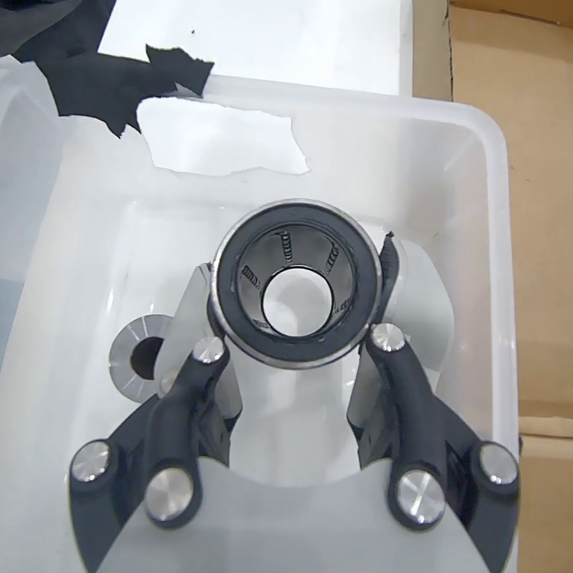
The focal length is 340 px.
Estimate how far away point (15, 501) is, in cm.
16.9
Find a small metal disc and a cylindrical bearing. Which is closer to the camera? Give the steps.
Small metal disc: pixel (124, 337), depth ~ 14.6 cm
Cylindrical bearing: pixel (298, 347), depth ~ 9.7 cm
Comparison: 9.7 < 14.6
Answer: cylindrical bearing
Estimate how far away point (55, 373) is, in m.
0.186
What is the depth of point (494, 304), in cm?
11.2
